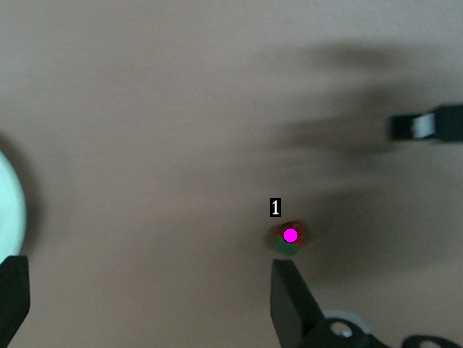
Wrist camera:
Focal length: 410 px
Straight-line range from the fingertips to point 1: 0.303 m.
